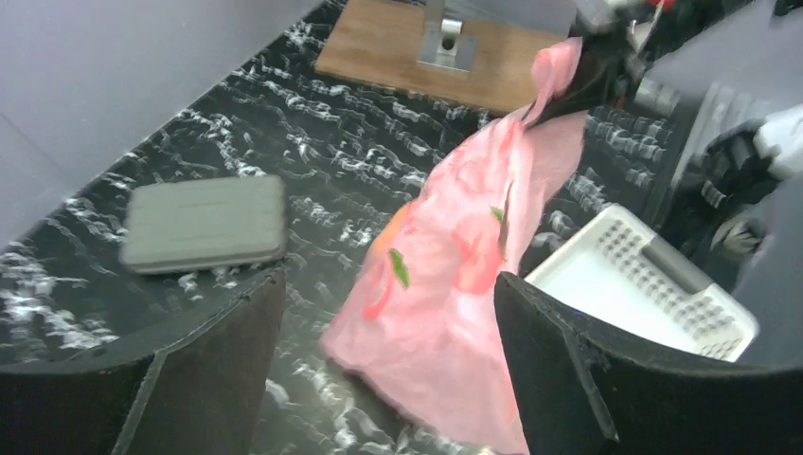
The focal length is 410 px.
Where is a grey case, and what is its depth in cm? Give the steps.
Pixel: (202, 223)
Opposite edges: (127, 231), (285, 217)
Size in the image = √((285 - 127)² + (231 - 217)²) = 159 px
Actual size ≈ 19.8 cm
Depth = focal length · actual size / size in the image = 410 · 19.8 / 159 = 51.1 cm
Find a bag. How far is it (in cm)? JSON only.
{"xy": [411, 336], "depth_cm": 31.5}
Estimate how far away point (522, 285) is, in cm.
12.5
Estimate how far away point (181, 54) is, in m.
0.621
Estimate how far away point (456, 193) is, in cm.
33.2
